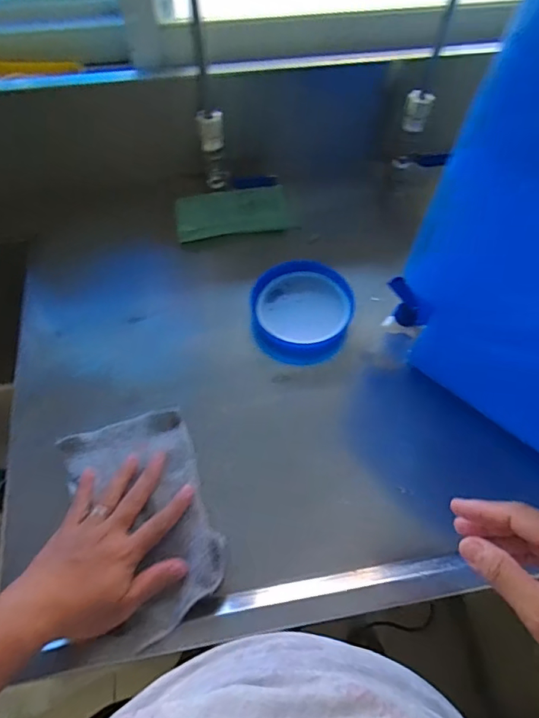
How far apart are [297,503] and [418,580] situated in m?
0.149

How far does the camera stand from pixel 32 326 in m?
0.565

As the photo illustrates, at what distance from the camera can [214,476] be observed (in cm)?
49.6

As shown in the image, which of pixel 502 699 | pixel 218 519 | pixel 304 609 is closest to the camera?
pixel 304 609

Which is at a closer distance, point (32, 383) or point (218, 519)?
point (218, 519)

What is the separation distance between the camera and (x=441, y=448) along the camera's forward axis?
56.1 cm

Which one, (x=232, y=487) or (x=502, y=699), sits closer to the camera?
(x=232, y=487)

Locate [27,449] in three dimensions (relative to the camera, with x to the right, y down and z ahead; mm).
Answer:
(-255, 96, 502)

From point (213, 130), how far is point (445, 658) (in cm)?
131.7

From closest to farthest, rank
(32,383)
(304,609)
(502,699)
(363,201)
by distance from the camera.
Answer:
(304,609) → (32,383) → (363,201) → (502,699)

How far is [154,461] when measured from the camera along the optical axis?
1.572 ft

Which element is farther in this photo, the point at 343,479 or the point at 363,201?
the point at 363,201

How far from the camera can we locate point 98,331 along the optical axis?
22.27 inches

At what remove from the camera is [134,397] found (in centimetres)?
53.0

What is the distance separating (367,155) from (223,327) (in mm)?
379

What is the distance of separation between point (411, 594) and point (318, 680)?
0.585 feet

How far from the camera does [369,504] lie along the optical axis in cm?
55.2

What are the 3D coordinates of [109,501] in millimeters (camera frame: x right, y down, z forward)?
(-151, 135, 450)

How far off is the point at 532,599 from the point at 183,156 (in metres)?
0.720

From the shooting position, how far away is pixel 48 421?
522 mm

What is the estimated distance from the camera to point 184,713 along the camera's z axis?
0.264 m

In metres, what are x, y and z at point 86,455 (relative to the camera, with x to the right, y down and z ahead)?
(-0.189, 0.099, 0.490)

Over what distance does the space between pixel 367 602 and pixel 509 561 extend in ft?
0.555
